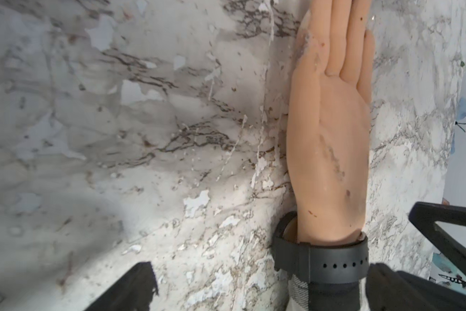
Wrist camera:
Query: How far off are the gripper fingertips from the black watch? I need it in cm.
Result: 8.0
